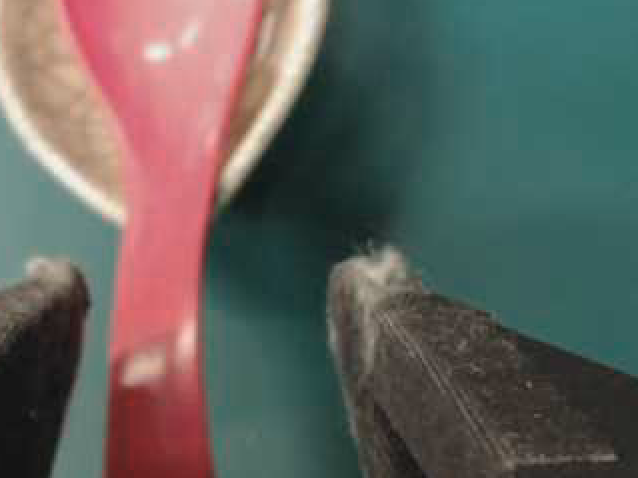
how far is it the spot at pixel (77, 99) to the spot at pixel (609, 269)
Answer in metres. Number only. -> 0.095
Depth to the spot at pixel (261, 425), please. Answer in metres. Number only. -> 0.207
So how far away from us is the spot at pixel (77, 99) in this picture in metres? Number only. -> 0.228
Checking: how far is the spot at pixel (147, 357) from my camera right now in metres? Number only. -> 0.168
